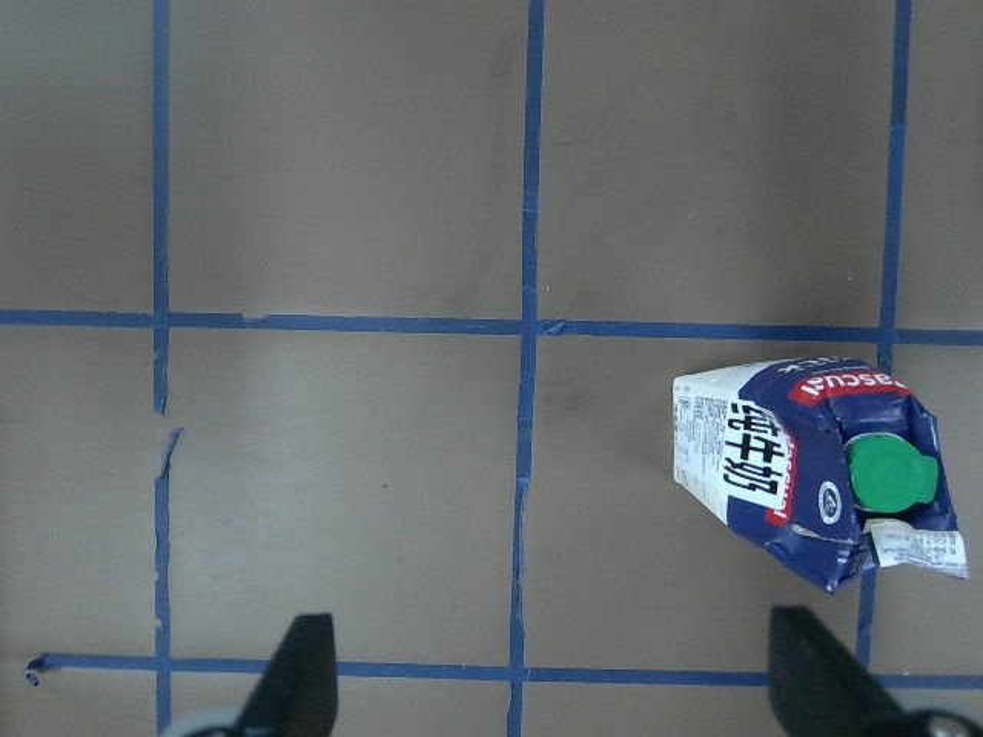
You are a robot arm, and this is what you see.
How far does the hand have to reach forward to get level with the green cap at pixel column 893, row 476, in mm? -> roughly 129 mm
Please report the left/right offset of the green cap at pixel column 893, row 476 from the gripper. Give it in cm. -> 14.8 cm right
